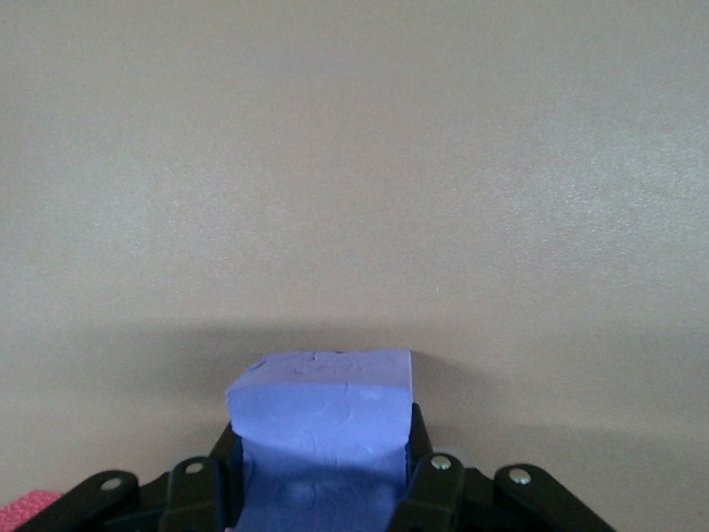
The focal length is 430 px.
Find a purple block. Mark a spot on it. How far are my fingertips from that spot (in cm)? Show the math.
Where the fingertips would meet: pixel (329, 423), depth ≈ 16.4 cm
Purple block: pixel (321, 420), depth ≈ 12.3 cm
Forward = object depth − fingertip depth = 12.3 − 16.4 = -4.1 cm
Right of the fingertips ≈ 0.1 cm
Down from the fingertips ≈ -1.6 cm
Total distance = √(forward² + right² + down²) = √((-4.1)² + 0.1² + (-1.6)²) = 4.4 cm
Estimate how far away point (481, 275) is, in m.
0.18
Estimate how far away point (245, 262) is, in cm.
19.3
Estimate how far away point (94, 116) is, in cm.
20.9
